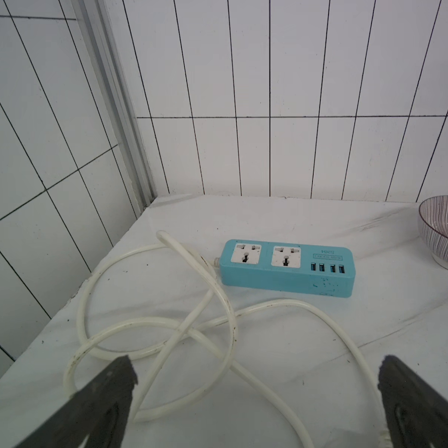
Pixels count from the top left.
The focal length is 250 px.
To be level with the power strip at column 265, row 265, the gripper must still advance 172 millimetres.
To grasp the power strip at column 265, row 265, the jaws have to slide right.
